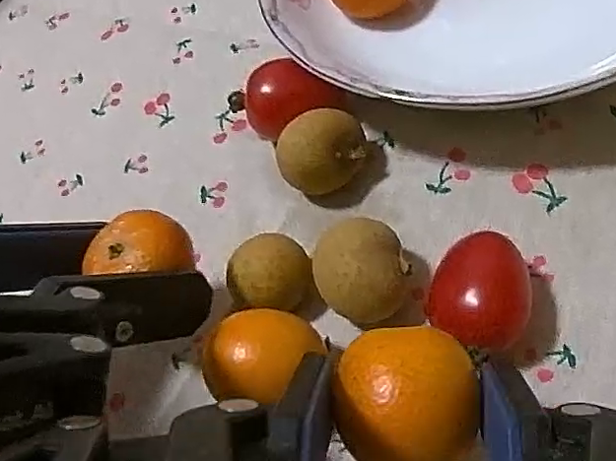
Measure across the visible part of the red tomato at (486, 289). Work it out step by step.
Real span ≈ 2.8 cm
Opposite edges: (433, 276), (531, 300)
Span in the image = √((531 - 433)² + (300 - 276)²) = 101 px
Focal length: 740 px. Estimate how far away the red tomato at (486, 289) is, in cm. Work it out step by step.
Distance from the camera = focal length × real span / span in the image = 740 × 2.8 / 101 = 20.5 cm
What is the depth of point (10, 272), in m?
0.186
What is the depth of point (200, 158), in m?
0.275
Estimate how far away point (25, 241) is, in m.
0.188
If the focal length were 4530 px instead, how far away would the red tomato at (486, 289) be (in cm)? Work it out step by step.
Distance from the camera = focal length × real span / span in the image = 4530 × 2.8 / 101 = 125.6 cm
